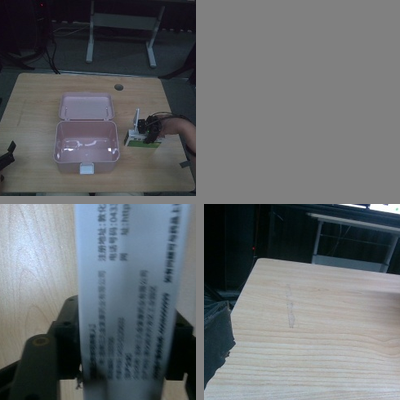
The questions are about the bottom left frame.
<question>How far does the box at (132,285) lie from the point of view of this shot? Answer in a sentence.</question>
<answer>It's 6.1 centimeters away.</answer>
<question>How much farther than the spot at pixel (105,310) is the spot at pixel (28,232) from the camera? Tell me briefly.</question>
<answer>About 6.9 centimeters.</answer>
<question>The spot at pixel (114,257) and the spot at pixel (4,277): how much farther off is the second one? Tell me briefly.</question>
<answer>By about 8.6 centimeters.</answer>
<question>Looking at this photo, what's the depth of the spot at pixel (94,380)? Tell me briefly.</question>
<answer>7.5 centimeters or so.</answer>
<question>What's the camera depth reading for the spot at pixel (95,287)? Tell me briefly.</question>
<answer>About 6.2 centimeters from the camera.</answer>
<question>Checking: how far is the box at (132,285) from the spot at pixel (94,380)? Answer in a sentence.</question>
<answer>I'd say 4.1 centimeters.</answer>
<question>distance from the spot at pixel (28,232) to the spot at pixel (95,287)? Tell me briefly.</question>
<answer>~9.7 centimeters</answer>
